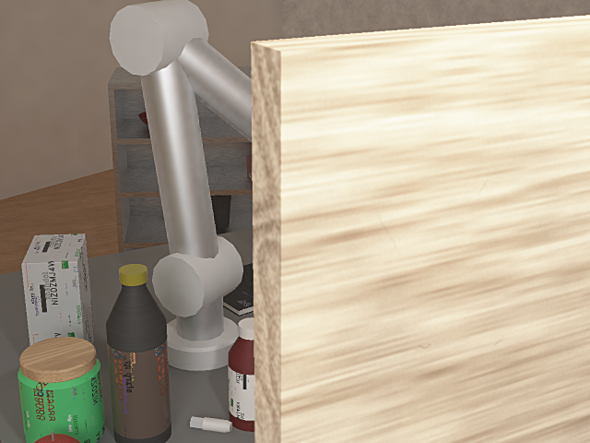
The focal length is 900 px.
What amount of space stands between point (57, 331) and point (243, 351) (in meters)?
0.272

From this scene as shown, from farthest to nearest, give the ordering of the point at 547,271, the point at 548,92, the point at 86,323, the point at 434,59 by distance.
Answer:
1. the point at 86,323
2. the point at 547,271
3. the point at 548,92
4. the point at 434,59

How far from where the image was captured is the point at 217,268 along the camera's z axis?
115.1 centimetres

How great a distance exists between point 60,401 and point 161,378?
110 mm

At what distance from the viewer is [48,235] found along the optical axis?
1.195 meters

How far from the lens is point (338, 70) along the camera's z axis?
27.3 cm

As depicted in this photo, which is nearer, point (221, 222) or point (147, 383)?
point (147, 383)

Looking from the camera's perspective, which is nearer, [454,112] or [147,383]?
[454,112]

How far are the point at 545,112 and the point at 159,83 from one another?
813mm

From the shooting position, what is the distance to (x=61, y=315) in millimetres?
1135

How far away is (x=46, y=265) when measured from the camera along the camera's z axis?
1110mm

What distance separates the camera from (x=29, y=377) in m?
0.969

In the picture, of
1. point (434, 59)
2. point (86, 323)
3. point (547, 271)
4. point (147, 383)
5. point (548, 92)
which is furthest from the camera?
point (86, 323)

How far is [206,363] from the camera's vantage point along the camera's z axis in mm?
1167

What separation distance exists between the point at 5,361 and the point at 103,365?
134 millimetres

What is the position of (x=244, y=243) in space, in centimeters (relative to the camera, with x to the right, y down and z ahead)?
(-8.9, 3.9, 160.3)

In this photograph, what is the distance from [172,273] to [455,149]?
2.845 ft

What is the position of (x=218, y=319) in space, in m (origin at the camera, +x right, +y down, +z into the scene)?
(-0.100, 0.129, 1.185)

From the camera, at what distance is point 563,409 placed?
0.378 meters

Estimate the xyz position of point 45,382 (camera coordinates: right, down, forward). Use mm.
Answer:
(-267, 172, 964)

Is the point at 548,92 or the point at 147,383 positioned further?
the point at 147,383

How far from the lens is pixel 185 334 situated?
1181 mm

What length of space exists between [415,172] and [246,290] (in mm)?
1104
